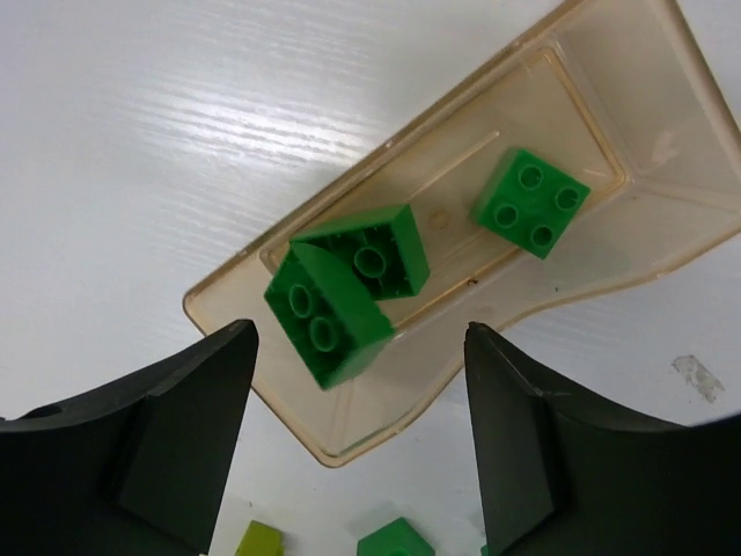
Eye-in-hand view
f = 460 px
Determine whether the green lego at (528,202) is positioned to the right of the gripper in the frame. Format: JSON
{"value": true}
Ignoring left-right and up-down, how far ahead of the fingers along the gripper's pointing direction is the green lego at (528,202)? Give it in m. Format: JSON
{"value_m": 0.049}
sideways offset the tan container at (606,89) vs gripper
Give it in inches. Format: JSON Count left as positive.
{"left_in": -3.8}
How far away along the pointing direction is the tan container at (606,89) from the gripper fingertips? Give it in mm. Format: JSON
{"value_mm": 89}
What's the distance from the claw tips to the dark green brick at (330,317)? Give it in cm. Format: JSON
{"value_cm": 0.9}
